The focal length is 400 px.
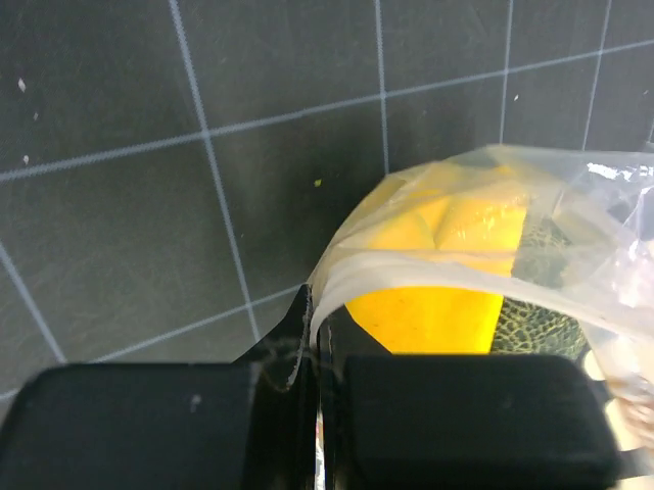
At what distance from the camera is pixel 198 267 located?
23.0 cm

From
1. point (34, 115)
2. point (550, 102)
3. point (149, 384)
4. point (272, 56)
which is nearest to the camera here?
point (149, 384)

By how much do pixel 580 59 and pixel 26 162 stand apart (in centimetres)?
37.4

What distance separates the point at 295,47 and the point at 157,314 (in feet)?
0.545

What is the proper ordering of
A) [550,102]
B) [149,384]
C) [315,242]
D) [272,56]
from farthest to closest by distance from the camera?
[550,102]
[315,242]
[272,56]
[149,384]

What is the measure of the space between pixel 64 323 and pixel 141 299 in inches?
1.51

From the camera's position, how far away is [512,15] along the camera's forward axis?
0.869ft

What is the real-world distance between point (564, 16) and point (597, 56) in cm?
5.6

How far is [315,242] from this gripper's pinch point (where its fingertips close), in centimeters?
11.3

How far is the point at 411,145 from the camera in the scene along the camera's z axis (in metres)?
0.266

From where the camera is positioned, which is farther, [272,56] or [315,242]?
[315,242]

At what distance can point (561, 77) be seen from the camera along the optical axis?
1.007 feet

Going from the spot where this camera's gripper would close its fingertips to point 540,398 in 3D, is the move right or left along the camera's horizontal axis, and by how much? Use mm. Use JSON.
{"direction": "right", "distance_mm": 20}

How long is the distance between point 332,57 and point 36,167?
15.6 cm

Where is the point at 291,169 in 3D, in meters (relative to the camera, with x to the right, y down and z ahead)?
(-0.021, -0.045, 0.234)

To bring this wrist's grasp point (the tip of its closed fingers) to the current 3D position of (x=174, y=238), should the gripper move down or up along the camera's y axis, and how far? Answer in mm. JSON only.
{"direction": "up", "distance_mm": 23}

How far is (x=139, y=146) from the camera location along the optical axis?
7.62 inches

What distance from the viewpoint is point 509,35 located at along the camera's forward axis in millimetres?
269

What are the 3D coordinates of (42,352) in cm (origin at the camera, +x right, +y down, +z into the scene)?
(-15.0, 5.5, 20.8)

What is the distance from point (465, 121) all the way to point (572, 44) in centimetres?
11.2

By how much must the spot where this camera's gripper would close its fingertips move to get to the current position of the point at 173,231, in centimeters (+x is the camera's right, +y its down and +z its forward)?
(-8.0, -2.7, 6.6)

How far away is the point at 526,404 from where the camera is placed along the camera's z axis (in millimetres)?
32

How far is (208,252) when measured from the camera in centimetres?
23.0

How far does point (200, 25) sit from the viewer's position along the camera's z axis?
18.6 centimetres

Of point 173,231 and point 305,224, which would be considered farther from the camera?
point 305,224

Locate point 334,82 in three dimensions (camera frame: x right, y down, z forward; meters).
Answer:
(0.004, -0.093, 0.226)

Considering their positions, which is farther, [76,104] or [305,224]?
[305,224]
